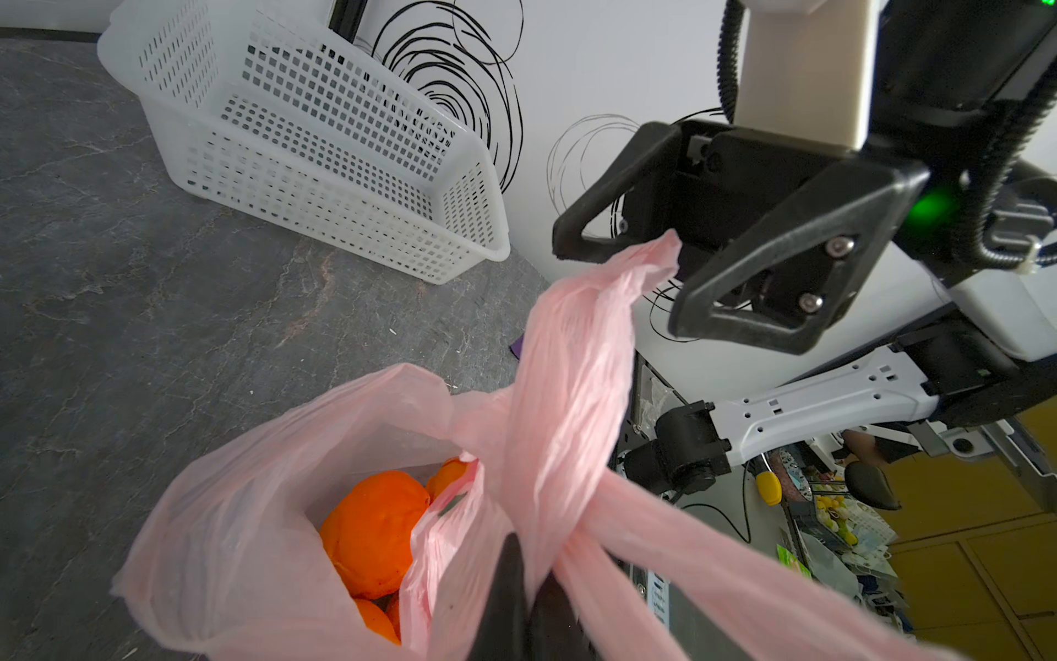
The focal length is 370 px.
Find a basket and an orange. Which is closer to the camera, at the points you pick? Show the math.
Basket: at (295, 134), depth ≈ 47.0 cm
Orange: at (365, 531), depth ≈ 23.8 cm
Compare the depths: 23.8 < 47.0
Closer to the camera: orange
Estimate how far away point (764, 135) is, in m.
0.15
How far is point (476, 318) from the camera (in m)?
0.51
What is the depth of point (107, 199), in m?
0.30
